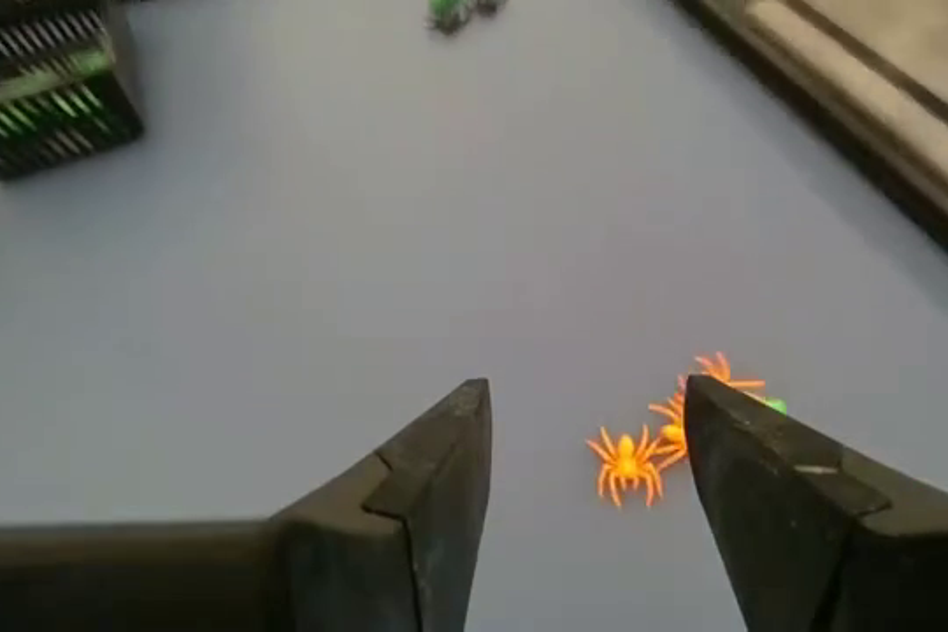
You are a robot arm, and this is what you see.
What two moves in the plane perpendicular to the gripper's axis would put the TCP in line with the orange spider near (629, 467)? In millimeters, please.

right by 28 millimeters; down by 78 millimeters

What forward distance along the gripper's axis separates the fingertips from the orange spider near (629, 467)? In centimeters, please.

~9.0 centimeters

